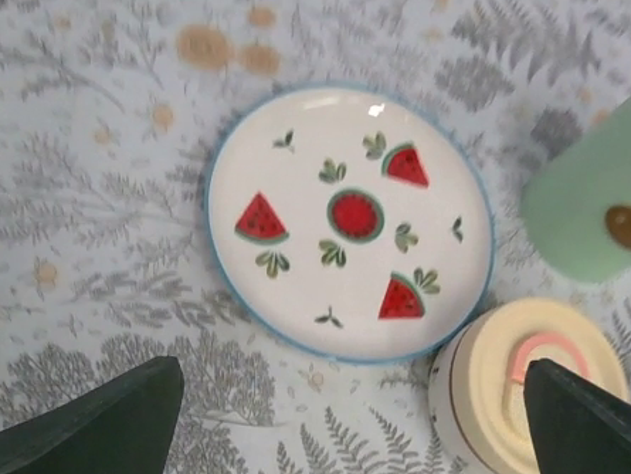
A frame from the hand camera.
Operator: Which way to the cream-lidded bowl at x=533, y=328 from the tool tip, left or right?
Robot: right
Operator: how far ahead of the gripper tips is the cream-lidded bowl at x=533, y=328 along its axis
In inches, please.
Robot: 5.8
